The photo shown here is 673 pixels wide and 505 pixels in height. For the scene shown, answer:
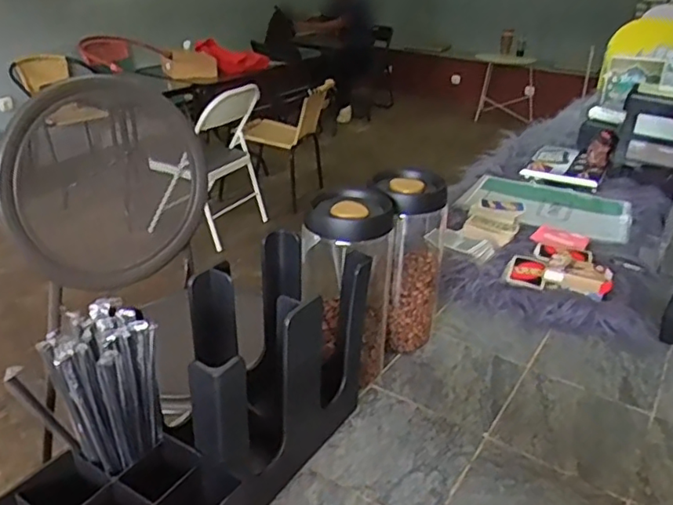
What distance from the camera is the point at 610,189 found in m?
1.336

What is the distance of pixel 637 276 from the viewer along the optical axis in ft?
3.151

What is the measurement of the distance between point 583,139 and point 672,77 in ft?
1.398

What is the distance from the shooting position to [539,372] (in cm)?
77.1

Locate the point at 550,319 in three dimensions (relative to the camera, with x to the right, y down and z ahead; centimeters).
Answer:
(31.3, 9.8, 86.6)

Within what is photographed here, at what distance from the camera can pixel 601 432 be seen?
69.0 centimetres

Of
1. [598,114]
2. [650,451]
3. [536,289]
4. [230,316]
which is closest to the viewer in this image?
[230,316]

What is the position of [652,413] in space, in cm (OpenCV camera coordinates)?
(38.2, 19.5, 71.4)

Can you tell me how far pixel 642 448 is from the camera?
66.1 cm

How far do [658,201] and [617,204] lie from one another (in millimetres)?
79

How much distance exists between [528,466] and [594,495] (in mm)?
68

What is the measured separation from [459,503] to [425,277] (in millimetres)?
287

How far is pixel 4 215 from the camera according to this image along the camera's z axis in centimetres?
106.1

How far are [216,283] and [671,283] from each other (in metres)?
0.796

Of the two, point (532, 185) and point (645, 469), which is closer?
point (645, 469)

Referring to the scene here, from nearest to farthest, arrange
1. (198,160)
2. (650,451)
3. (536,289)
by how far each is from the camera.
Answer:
(650,451), (536,289), (198,160)

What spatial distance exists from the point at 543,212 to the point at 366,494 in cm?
81.2

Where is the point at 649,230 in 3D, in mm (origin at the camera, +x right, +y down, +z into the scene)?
(629, -43, 1185)

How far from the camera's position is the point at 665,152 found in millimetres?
1349

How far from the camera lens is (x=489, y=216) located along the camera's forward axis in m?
1.122

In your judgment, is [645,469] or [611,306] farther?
[611,306]

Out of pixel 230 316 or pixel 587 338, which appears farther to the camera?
pixel 587 338

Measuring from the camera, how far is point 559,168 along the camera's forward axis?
1.431m
